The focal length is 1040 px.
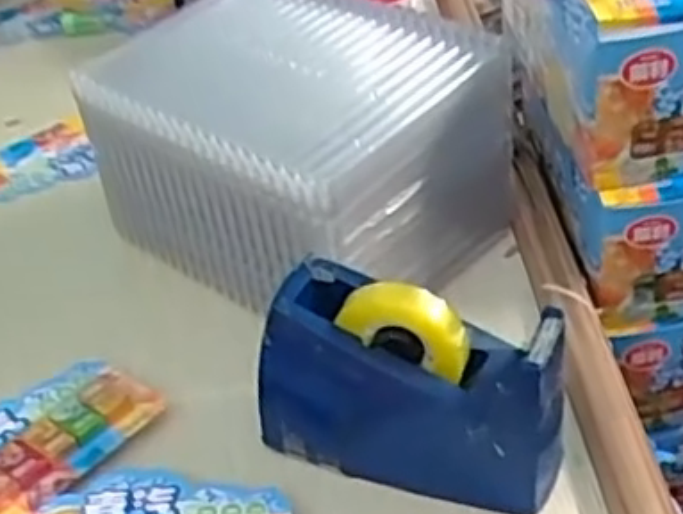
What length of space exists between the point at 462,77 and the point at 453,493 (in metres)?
0.210

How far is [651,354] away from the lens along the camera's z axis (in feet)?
1.976

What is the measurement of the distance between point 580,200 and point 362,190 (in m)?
0.153

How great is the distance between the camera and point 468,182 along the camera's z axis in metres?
0.569

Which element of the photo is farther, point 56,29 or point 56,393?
point 56,29

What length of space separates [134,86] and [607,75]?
0.247 meters

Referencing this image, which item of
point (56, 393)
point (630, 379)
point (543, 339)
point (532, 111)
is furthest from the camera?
point (532, 111)

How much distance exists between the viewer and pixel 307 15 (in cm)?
60.2

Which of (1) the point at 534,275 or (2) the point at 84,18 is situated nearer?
(1) the point at 534,275

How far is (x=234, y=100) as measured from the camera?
1.862 ft

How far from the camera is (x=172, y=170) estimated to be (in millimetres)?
556

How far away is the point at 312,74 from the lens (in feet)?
1.827

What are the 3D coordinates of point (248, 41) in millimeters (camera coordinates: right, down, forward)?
(-51, -119, 584)

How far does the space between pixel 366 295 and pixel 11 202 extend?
0.345 meters

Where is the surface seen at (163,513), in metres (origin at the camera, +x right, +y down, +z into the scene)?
(-0.080, 0.115, 0.469)

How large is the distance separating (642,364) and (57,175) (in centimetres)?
40.7

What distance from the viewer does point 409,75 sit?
541mm

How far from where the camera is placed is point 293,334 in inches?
17.92

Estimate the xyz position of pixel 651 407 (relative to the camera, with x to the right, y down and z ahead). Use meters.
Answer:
(0.187, 0.091, 0.624)

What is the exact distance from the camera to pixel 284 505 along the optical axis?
1.534 feet

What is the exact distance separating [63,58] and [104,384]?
46.1 centimetres

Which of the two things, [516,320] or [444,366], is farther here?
[516,320]

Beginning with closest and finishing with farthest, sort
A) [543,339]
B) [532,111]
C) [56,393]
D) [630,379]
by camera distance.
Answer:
[543,339] < [56,393] < [630,379] < [532,111]
